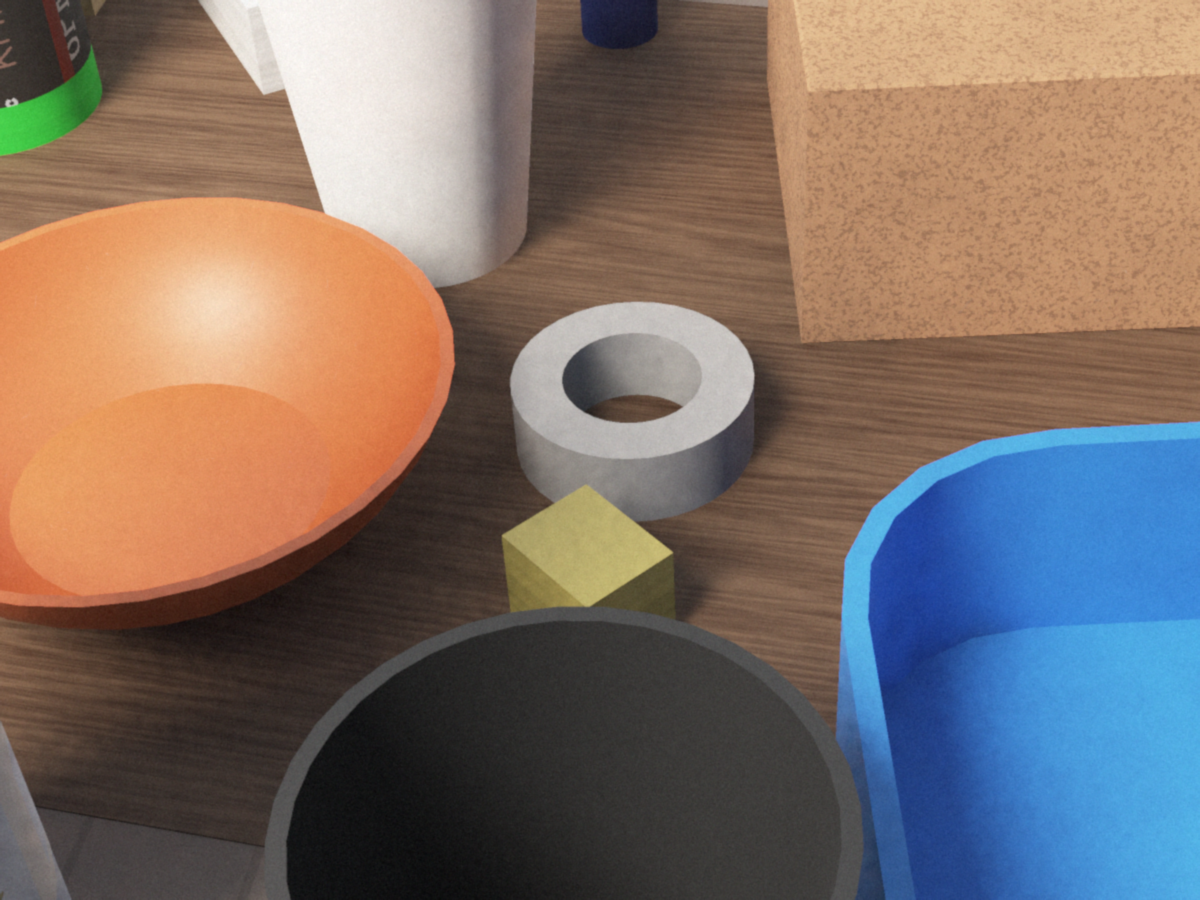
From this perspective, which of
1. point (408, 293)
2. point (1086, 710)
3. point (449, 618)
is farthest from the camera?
point (408, 293)

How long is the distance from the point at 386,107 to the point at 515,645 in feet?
0.637

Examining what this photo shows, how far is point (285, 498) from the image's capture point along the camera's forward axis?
0.437 m

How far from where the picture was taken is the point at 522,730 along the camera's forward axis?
0.310 m

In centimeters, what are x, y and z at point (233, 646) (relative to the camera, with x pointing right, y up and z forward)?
(-7.8, -4.2, 40.9)

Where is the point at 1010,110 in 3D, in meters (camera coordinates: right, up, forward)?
(0.091, 0.076, 0.429)

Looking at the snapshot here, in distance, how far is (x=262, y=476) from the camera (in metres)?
0.442

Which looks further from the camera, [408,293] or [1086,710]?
[408,293]

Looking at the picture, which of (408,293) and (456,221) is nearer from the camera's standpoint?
(408,293)

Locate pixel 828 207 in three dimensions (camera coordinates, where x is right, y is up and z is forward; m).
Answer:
(0.053, 0.056, 0.447)

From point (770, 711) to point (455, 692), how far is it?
0.050 metres

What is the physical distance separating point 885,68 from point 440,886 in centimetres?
21.3

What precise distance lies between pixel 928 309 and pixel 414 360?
0.126m

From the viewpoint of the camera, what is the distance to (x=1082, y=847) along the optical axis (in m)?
0.357

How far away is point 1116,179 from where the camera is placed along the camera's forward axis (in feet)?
1.449

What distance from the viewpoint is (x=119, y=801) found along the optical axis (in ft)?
1.246

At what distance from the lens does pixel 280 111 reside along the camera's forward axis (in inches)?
22.31

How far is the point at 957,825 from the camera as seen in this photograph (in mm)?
362

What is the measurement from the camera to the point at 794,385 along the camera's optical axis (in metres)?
0.463

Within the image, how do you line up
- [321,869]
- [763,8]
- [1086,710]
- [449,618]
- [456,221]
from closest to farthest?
[321,869] < [1086,710] < [449,618] < [456,221] < [763,8]

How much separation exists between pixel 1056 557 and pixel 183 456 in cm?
20.0

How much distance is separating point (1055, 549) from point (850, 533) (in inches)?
2.17
